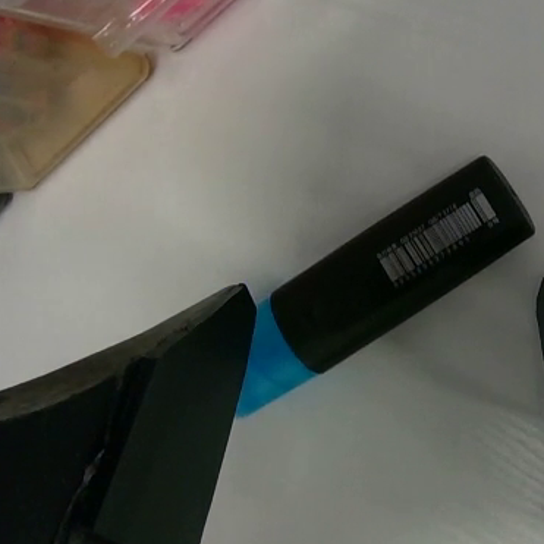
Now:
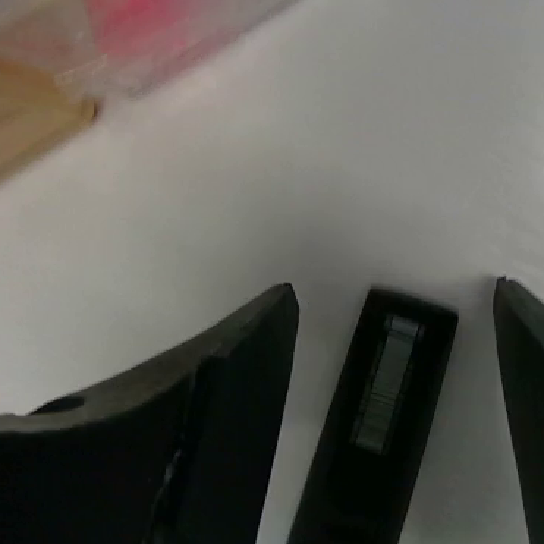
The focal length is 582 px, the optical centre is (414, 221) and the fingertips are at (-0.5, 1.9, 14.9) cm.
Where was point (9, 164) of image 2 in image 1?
[93, 121]
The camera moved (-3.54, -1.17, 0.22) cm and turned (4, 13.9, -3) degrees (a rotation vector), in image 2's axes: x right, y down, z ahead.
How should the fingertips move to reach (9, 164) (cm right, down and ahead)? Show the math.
In image 1: (93, 121)
Lens distortion: small
With the camera's turn undone = (93, 121) rotated by (-4, -13.9, 3) degrees = (-113, 124)
Shift in x = -113 - 9 = -122 px
Pixels from centre = -113 - 414 = -527 px
Depth = (focal length * move right - pixels from centre * move ahead) / shift = (582 * (-3.54) - (-527) * 0.22) / (-122) = (-2060.28 - (-115.94)) / (-122) = -1944.34 / (-122) = 15.9 cm
Right of the camera ≈ -11.3 cm
Down from the camera ≈ -1.6 cm
From the fingertips = (right, down, depth) - fingertips = (-11.3, -1.6, 15.9) - (-0.5, 1.9, 14.9) = (-10.8, -3.5, 1.0) cm
Would the fingertips close on that exact spot? no
